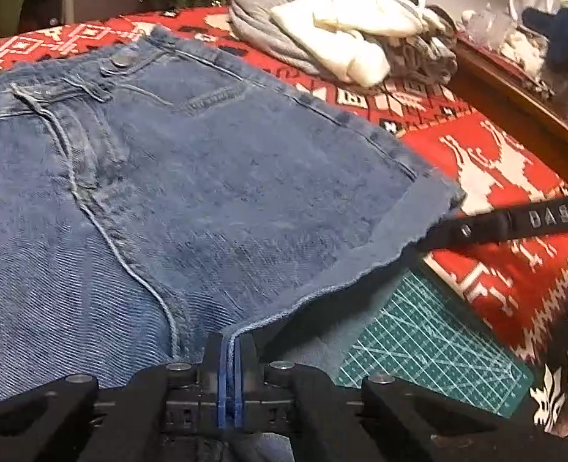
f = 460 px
**Question:** Which is at a greater distance from the camera, the surface at <399, 201> or the surface at <413, 406>?
**Answer:** surface at <399, 201>

**Question:** Seen from the camera, which is farther off, the surface at <511, 440> or the surface at <525, 334>?
**Answer:** surface at <525, 334>

**Question:** Give the depth of the surface at <475, 301> relative to the camera. Give it in centimeters. A rough figure will do. Leave out the unit.
**Answer:** 29

